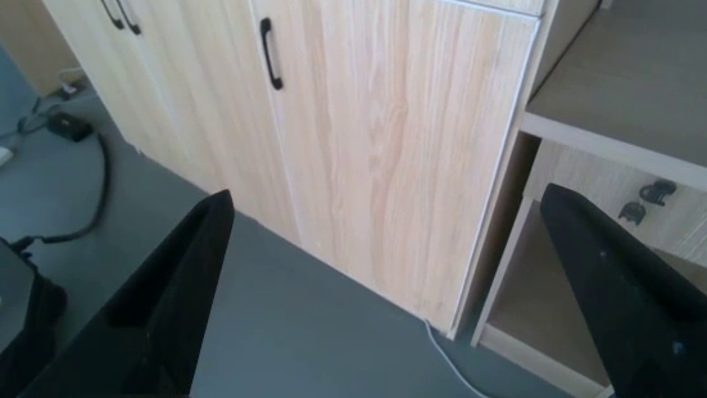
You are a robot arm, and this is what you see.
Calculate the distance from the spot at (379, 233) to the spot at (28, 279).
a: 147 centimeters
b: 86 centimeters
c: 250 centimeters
b
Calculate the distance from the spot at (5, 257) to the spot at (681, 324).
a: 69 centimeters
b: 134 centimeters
b
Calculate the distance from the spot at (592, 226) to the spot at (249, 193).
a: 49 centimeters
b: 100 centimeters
b
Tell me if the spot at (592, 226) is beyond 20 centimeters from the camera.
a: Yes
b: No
b
